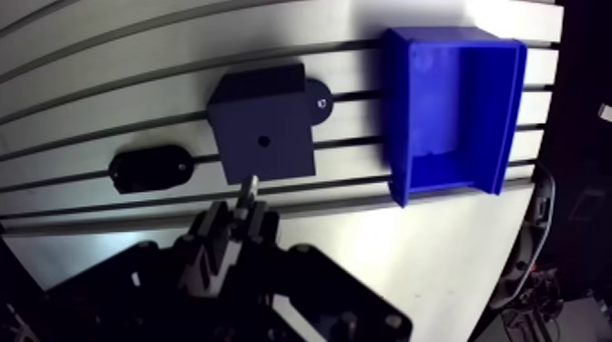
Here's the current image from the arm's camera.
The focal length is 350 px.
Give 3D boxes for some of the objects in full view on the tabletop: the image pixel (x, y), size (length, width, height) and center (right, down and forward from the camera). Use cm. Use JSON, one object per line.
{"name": "blue plastic bin", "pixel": [451, 102], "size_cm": [16.4, 11.0, 7.2], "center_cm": [12.8, -4.8, 29.3]}
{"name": "black oval plastic part", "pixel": [162, 167], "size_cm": [9.9, 3.8, 2.1], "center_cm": [-16.6, -0.3, 34.4]}

